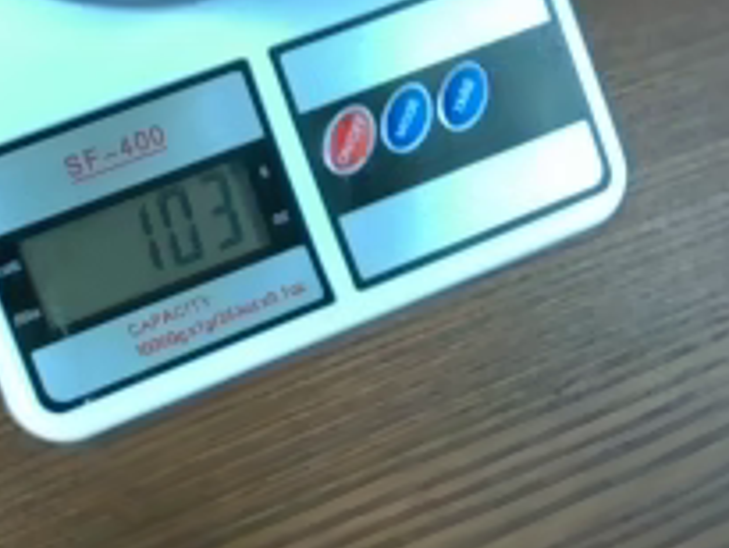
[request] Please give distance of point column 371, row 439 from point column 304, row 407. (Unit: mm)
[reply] 17 mm.
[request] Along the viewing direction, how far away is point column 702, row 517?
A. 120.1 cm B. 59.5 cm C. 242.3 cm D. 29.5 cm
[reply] D. 29.5 cm
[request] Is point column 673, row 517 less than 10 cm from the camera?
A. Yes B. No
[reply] B. No
